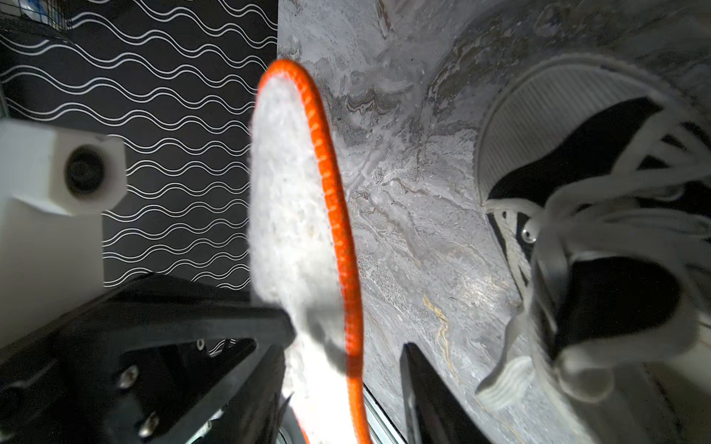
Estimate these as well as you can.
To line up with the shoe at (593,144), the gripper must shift right.
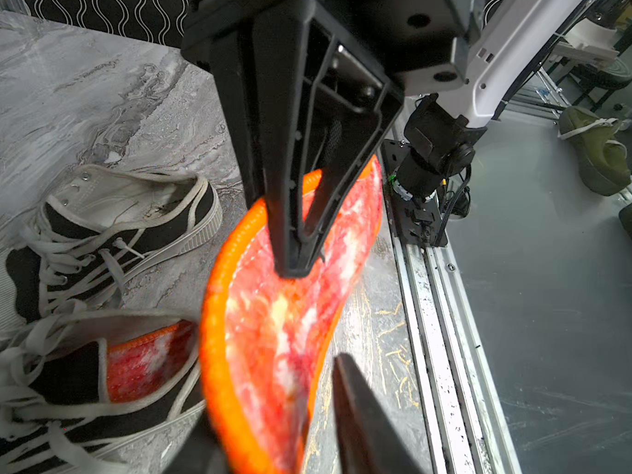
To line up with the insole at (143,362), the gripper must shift left.
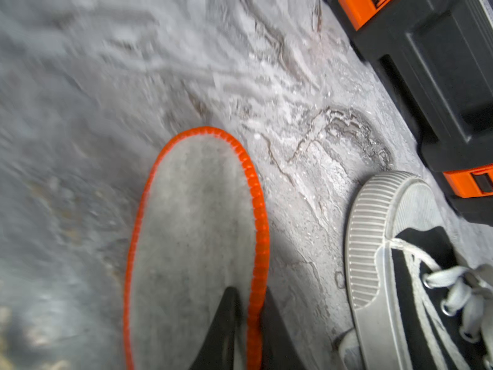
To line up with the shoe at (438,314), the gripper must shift right.
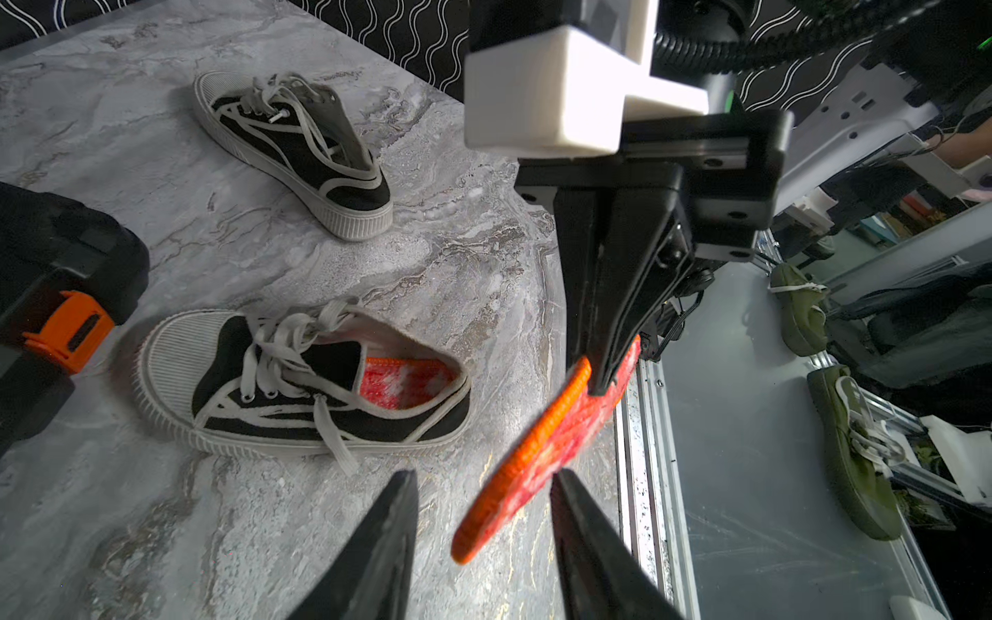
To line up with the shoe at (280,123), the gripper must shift left.
